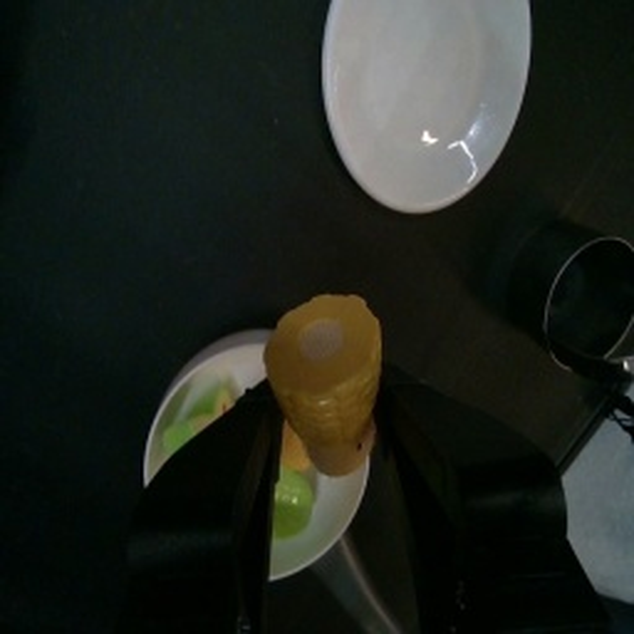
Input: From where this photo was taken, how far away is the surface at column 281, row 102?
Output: 20.5 centimetres
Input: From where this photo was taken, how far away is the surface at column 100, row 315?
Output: 22.5 centimetres
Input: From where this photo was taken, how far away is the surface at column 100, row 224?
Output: 21.0 centimetres
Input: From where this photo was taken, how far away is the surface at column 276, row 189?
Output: 21.8 centimetres
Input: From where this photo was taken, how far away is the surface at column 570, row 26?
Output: 22.0 centimetres
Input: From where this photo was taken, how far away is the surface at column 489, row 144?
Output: 23.0 centimetres
